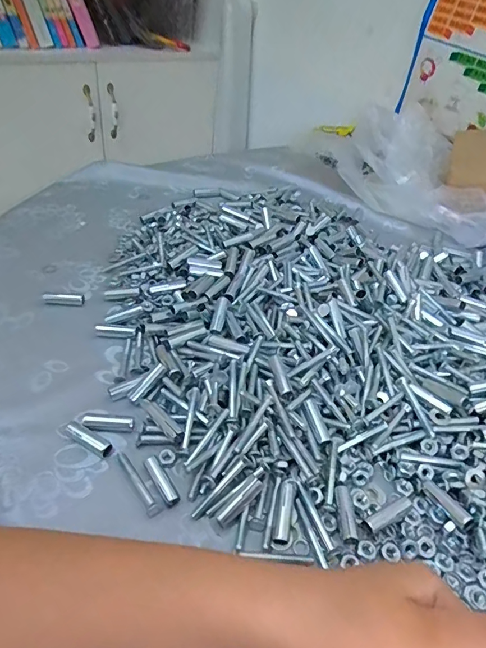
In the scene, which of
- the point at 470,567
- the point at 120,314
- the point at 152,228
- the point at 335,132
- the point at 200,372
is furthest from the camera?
the point at 335,132

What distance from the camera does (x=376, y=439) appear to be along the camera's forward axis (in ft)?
1.164

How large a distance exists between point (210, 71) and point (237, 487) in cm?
133.8

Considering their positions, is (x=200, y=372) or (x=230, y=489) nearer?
(x=230, y=489)

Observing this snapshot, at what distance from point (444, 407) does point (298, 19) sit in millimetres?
1279

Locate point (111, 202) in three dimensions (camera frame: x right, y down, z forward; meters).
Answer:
(-0.189, -0.174, 0.626)

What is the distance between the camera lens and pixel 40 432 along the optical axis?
344 millimetres

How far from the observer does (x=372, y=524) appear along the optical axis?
1.008 feet

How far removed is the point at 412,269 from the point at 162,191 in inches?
15.26

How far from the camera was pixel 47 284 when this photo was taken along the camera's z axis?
466mm

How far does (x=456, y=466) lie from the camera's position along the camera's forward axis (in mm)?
344

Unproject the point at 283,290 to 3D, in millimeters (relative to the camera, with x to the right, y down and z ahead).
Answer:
(43, -37, 471)

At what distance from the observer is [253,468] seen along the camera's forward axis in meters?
0.327

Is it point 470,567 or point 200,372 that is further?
point 200,372

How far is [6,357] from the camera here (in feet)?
1.310

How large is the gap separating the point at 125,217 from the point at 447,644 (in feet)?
1.853

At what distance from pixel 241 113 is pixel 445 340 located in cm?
122.6

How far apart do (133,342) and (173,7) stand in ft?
4.387

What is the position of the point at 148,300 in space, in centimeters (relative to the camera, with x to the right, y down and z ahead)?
(-10.0, -2.5, 46.1)

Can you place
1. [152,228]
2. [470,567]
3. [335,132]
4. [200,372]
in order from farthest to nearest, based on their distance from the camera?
[335,132] > [152,228] > [200,372] > [470,567]

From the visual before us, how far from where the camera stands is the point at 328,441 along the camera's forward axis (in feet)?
1.133

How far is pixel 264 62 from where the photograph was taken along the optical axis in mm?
1326

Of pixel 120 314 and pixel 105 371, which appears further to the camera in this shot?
pixel 120 314
